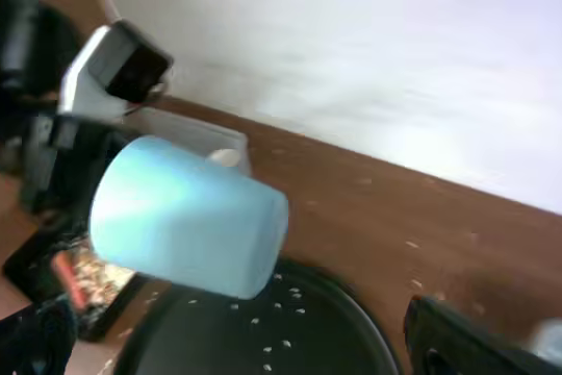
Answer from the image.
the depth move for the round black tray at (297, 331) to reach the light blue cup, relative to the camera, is closer
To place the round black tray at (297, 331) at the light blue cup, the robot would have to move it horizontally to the left in the image.
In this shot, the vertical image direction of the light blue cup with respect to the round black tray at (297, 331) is up.
